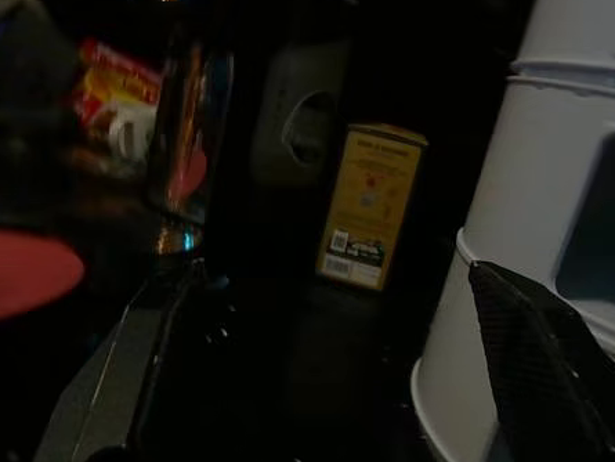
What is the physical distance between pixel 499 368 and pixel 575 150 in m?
0.175

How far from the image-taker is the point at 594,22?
233mm

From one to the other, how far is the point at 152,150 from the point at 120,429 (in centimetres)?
42.1

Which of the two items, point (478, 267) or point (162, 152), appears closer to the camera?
point (478, 267)

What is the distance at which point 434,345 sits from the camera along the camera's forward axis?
0.325 meters

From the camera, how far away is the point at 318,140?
0.465 m

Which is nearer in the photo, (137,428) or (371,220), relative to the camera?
(137,428)

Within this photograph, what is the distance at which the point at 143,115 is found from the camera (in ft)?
2.220

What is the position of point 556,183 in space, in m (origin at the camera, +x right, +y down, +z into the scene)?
(0.110, -0.021, 0.250)

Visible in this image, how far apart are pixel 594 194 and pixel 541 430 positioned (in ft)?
0.598

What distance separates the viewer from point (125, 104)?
0.691m

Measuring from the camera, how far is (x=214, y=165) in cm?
45.0

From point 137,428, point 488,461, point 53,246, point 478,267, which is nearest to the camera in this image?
point 137,428

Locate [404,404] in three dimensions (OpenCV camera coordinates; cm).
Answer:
(6.0, 10.9, 36.3)

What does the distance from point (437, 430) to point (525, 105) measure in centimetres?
17.2

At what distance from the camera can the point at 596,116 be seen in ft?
0.766

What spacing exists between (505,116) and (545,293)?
8.41 inches

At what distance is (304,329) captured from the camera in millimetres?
430

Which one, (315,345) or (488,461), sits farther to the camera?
(315,345)

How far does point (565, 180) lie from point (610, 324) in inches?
2.43

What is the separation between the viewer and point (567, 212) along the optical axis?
0.803ft

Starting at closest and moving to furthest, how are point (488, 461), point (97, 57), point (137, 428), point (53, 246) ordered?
point (137, 428) < point (488, 461) < point (53, 246) < point (97, 57)

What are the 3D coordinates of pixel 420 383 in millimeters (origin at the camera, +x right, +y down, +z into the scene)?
(66, 88, 335)
